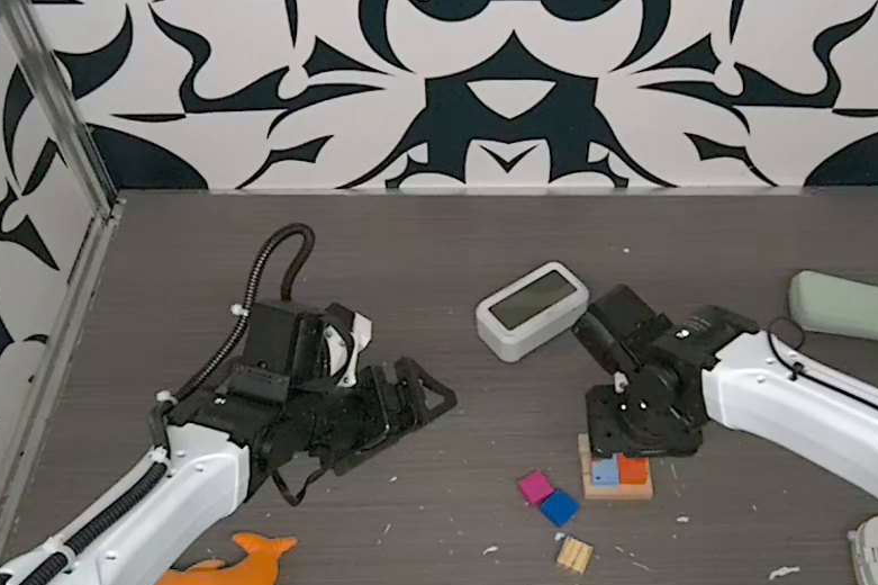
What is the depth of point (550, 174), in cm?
126.4
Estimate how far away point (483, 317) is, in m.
1.046
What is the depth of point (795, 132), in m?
1.204
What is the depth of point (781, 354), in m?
0.601
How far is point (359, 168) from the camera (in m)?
1.250
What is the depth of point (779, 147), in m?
1.225
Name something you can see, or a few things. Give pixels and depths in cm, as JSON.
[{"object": "small natural wood cube", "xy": [573, 555], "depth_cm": 88.3}, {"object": "white digital clock", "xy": [536, 307], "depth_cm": 104.7}, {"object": "magenta cube block", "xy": [536, 488], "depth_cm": 93.9}, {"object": "blue cube block", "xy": [559, 507], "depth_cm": 93.1}, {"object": "pale green case", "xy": [840, 303], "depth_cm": 108.3}]
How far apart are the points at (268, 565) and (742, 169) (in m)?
0.852
